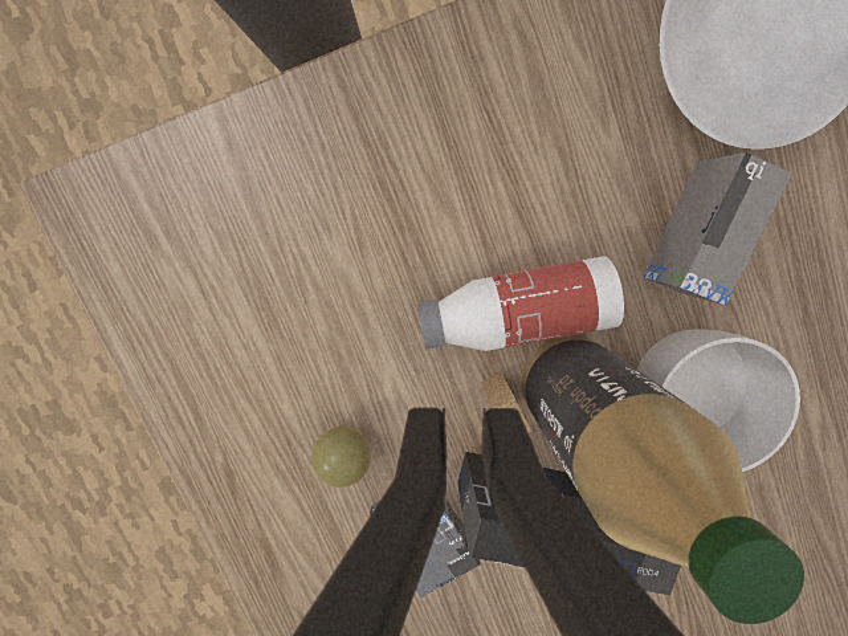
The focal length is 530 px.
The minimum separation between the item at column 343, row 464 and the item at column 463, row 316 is 2.9 inches.
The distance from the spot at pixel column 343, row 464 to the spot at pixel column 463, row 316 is 4.8 inches.
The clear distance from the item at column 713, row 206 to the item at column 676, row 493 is 2.1 inches.
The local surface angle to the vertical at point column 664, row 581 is 90°.
